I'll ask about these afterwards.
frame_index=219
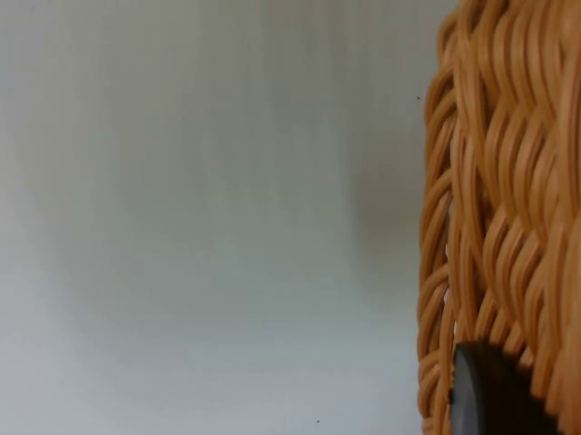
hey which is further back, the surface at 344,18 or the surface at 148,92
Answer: surface at 344,18
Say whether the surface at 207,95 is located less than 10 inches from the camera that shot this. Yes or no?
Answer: Yes.
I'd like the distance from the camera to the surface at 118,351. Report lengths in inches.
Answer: 8.1
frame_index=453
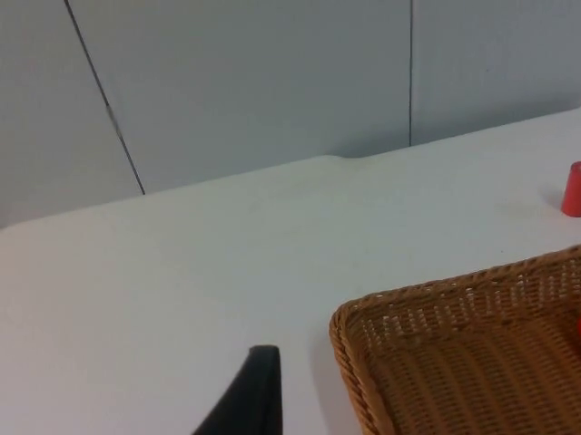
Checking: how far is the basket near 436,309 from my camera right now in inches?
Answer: 20.9
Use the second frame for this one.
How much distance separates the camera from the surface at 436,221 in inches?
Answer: 27.2
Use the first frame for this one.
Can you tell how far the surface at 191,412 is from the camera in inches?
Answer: 8.8
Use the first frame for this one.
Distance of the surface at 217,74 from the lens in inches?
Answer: 8.1
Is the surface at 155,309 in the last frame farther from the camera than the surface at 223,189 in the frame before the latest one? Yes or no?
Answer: Yes.
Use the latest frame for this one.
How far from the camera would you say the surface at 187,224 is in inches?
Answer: 29.8
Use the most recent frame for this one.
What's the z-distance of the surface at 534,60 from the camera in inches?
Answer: 31.6
